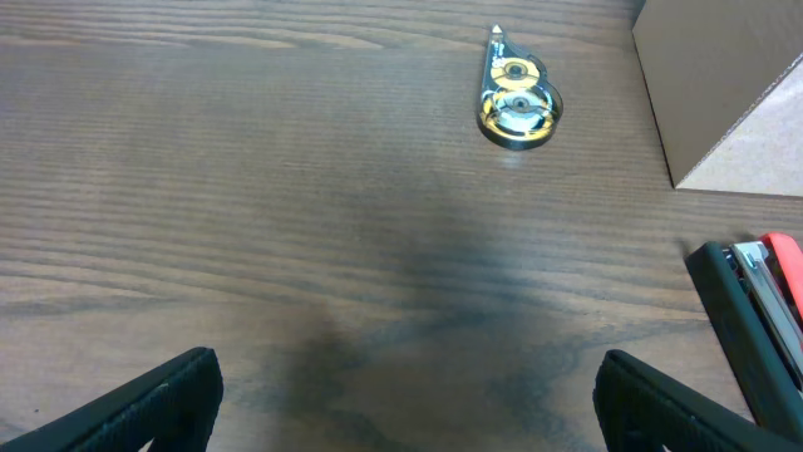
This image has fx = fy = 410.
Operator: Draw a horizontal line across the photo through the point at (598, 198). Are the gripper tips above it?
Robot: Nope.
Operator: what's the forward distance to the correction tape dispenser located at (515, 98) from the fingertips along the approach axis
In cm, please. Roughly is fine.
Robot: Still 17 cm.
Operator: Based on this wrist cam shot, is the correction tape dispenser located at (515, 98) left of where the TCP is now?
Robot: nope
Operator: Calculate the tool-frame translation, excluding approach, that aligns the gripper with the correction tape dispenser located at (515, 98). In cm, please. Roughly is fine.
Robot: You'd move 6 cm right and 4 cm up.
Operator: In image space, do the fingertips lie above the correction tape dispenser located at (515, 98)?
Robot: Nope.
